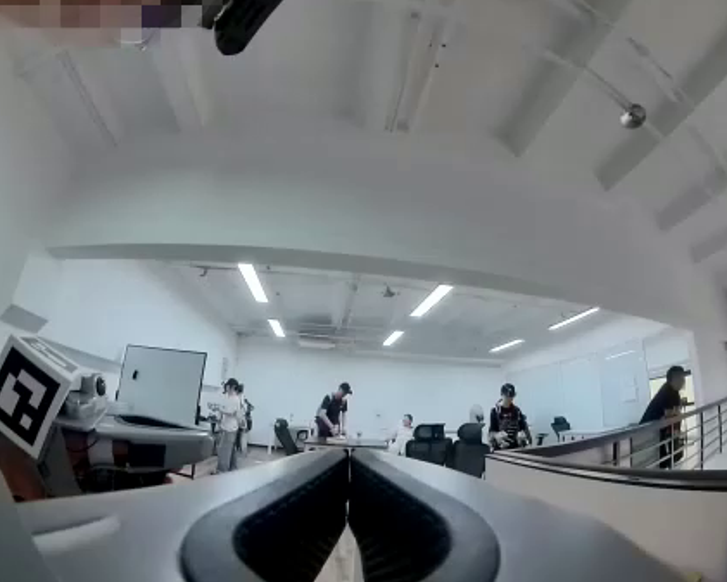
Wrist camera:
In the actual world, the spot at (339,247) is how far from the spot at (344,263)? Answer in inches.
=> 5
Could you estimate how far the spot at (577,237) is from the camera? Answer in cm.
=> 212
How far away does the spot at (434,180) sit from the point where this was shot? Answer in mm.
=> 1995
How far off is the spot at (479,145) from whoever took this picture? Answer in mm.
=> 2305
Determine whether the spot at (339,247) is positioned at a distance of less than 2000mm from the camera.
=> yes
